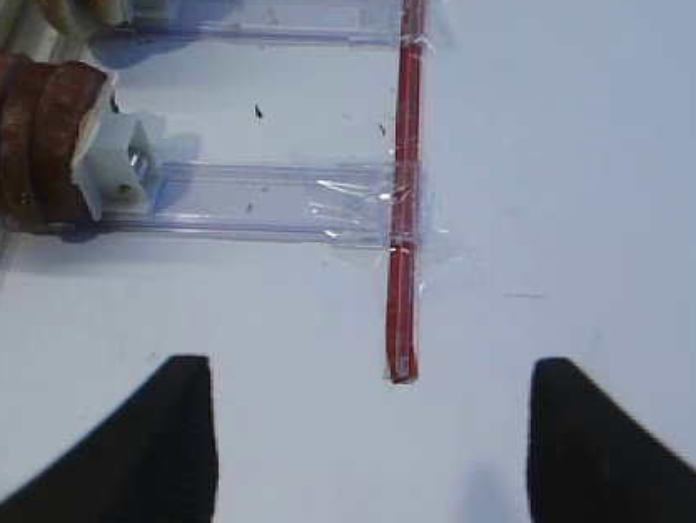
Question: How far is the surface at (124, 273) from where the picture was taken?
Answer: 12.9 inches

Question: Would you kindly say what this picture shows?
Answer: It shows a close view of a whitish surface with a red strip, clear strips and brown rounded objects with white fittings, seen between two dark gripper fingers.

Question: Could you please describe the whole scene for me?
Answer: A pale, whitish surface holds clear strips that run across to a long red strip, with shiny clear film where they meet. On the left are brown, rounded objects with small white blocky parts attached, and a few dark specks are scattered on the surface. Two dark, blurry gripper fingers come in from the bottom corners.

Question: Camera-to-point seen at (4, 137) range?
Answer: 11.5 inches

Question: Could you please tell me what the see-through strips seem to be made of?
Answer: They seem to be made of clear plastic.

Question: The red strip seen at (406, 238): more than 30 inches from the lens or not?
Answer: No

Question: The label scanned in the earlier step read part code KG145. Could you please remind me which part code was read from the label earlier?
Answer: The part code read earlier was KG145.

